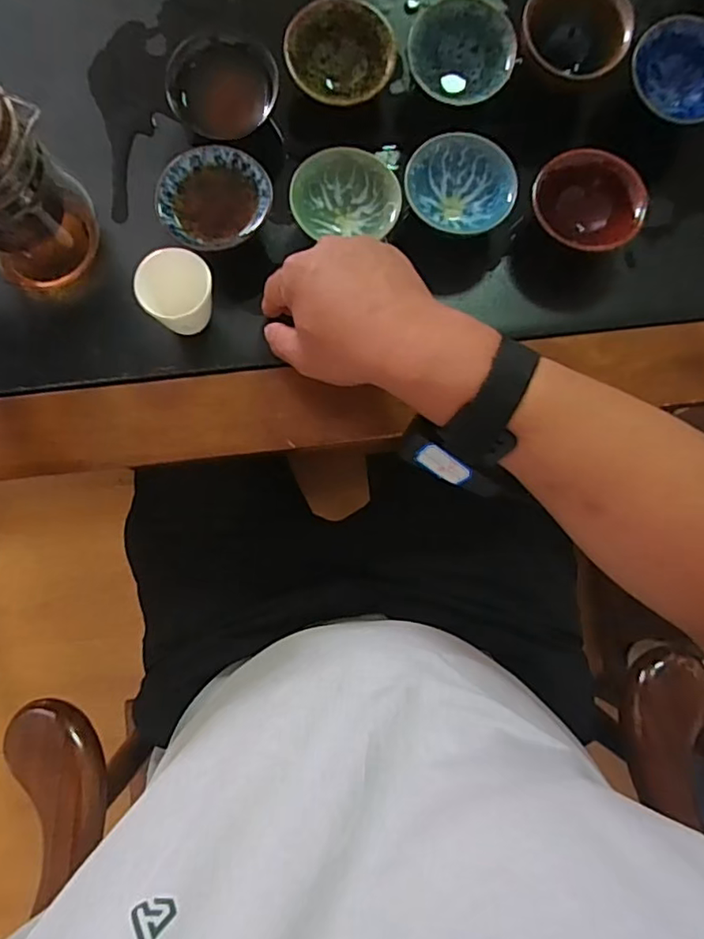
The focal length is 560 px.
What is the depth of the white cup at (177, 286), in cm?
42.7
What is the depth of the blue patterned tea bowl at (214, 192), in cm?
44.4
